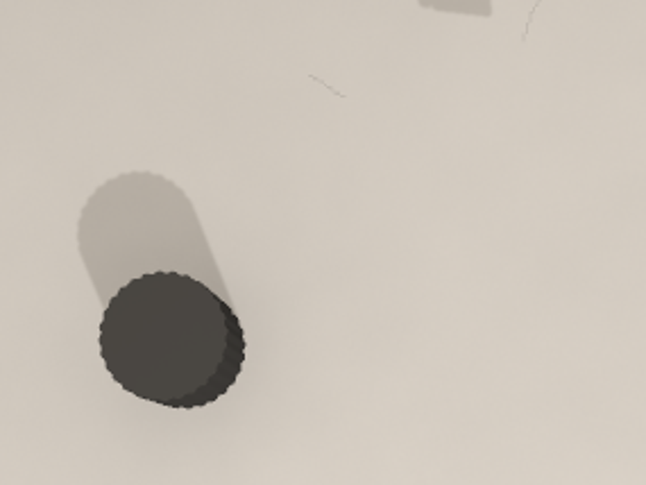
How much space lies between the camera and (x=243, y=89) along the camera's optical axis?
0.26 m

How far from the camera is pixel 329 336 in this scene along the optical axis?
246 millimetres

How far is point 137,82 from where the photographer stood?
261 millimetres

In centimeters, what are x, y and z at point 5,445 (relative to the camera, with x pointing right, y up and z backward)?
(-6.3, -4.0, -24.8)

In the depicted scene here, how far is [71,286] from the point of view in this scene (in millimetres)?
253

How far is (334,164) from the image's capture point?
25.3 cm

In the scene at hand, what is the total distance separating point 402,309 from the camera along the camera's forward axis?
24.6 cm

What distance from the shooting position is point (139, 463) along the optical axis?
0.24m

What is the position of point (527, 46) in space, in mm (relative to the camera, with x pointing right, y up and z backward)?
(40, 39, -254)

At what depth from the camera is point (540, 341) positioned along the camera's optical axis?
0.794 feet
